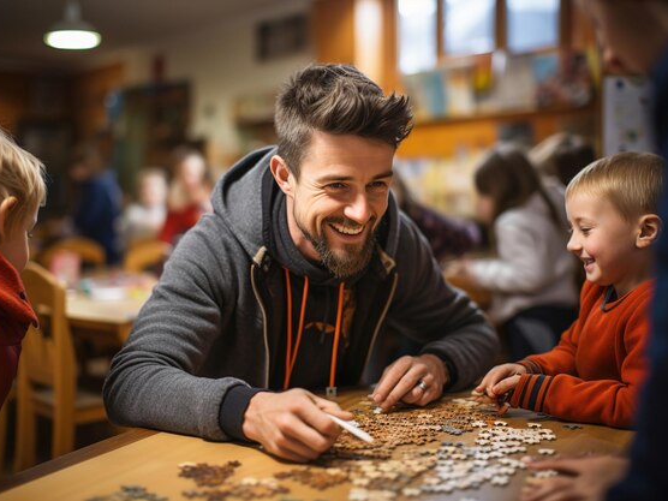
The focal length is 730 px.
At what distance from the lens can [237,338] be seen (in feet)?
6.39

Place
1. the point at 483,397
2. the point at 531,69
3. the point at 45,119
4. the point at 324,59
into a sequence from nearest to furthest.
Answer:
the point at 483,397 < the point at 531,69 < the point at 324,59 < the point at 45,119

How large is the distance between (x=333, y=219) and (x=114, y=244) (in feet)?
21.4

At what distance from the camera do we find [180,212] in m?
5.85

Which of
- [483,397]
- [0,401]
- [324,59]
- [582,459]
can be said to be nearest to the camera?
[582,459]

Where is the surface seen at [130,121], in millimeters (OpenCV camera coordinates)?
(-3021, -1907, 10764)

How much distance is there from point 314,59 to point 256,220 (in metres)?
6.14

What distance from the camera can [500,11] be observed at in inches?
253

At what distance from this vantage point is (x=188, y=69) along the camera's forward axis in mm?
9711

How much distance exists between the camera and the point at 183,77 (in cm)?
979

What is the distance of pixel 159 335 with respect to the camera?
1.66m

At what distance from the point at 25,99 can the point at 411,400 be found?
12506 mm

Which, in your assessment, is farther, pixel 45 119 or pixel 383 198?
pixel 45 119

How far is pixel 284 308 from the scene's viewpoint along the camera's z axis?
196cm

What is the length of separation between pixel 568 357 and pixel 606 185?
0.43 meters

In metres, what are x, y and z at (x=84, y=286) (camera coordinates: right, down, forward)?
(-1.43, 0.21, 4.15)

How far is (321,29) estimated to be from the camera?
24.4 ft

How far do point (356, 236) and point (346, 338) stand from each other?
1.28 ft

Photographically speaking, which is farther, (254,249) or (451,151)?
(451,151)

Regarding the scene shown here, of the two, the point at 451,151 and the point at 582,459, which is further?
the point at 451,151

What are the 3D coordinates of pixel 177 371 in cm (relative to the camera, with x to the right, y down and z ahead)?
(-34, 26, 156)

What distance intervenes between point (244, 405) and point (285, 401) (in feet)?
0.33

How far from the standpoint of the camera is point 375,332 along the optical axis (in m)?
2.12
